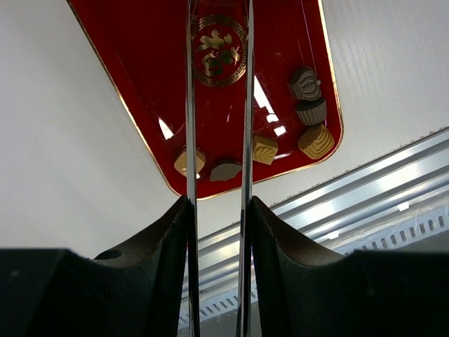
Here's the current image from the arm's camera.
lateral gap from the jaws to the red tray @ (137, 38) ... Left by 6.5 cm.
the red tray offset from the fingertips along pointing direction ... 13.8 cm.
